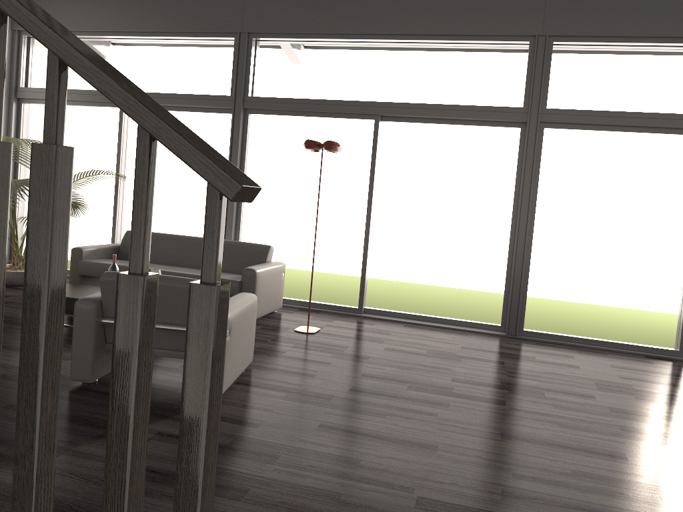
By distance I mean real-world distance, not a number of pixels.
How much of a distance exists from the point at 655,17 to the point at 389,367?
4.20 meters

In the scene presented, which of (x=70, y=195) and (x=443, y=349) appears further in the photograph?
(x=443, y=349)

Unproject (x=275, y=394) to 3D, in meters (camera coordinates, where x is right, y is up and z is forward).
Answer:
(-0.42, -1.02, 3.74)

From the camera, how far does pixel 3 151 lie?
91 centimetres

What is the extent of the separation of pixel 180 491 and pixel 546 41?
601cm

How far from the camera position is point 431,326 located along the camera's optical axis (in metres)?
6.29

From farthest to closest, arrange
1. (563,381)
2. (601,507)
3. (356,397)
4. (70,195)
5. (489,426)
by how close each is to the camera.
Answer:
(563,381)
(356,397)
(489,426)
(601,507)
(70,195)

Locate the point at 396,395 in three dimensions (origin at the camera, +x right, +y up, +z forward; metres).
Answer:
(0.36, -1.08, 3.92)

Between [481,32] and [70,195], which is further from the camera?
[481,32]

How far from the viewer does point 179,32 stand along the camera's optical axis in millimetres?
6981

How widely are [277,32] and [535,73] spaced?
2839mm

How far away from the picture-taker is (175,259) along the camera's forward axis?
6.51 m

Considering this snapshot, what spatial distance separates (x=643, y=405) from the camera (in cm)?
416

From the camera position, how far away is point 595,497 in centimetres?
271

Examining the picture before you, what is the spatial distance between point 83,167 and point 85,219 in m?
0.81

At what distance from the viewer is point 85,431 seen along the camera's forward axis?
2.95 meters

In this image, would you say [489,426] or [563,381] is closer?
[489,426]

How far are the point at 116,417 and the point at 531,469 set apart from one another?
2.63 metres

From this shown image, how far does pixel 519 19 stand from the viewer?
5.96m

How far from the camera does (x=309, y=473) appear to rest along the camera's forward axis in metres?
2.71

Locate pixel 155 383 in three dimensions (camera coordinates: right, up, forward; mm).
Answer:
(-1187, -954, 3762)

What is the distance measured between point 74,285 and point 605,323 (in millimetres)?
6145

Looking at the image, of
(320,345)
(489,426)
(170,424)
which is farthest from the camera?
(320,345)
